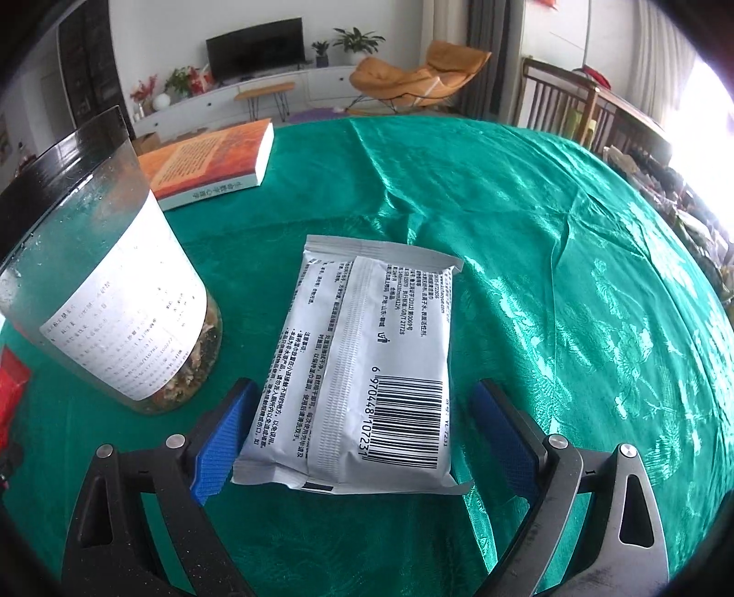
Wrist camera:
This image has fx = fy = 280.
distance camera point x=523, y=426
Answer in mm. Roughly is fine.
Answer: 72 millimeters
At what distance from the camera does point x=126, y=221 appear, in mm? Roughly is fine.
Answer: 65 millimeters
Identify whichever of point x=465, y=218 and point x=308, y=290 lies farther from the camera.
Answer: point x=465, y=218
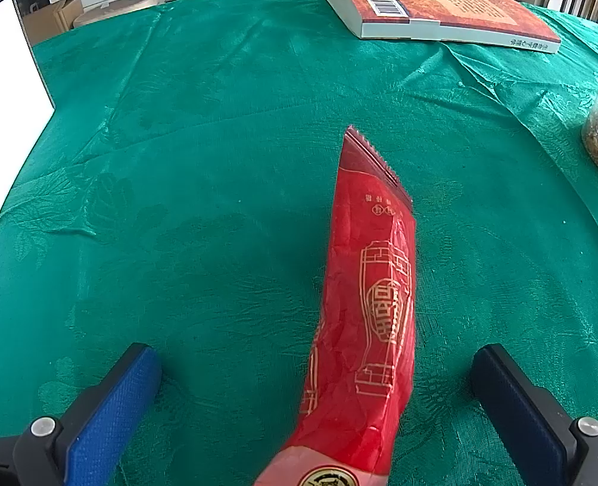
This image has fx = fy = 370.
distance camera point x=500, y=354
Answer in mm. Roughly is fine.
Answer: 95 millimeters
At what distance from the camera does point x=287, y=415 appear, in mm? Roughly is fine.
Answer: 106 millimeters
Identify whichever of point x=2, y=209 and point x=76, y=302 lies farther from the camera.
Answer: point x=2, y=209
